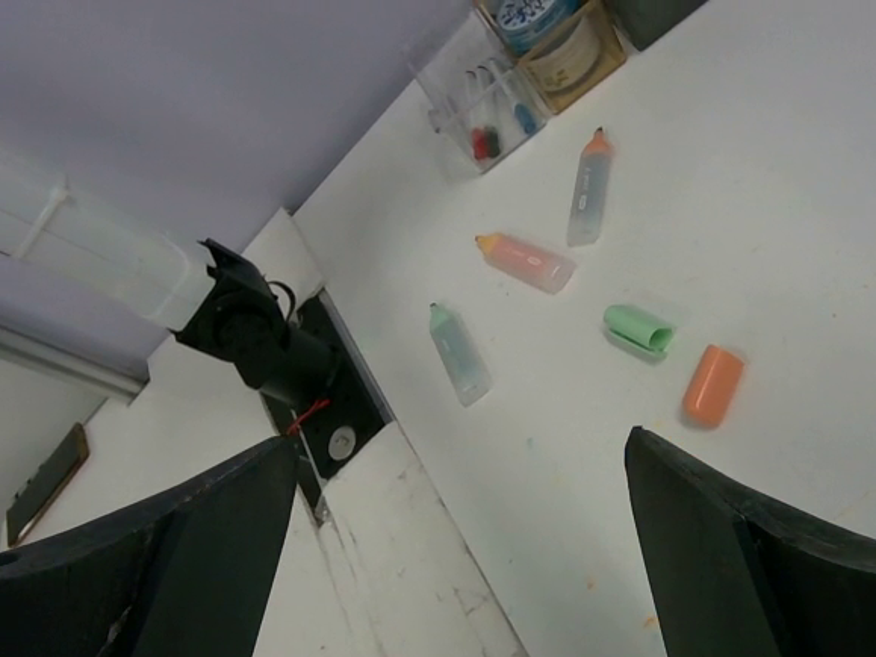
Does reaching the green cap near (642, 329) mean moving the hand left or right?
Pretty sure it's right.
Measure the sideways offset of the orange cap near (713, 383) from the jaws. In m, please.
Best guess: 0.131 m to the right.
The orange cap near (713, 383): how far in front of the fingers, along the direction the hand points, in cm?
About 11.9 cm.
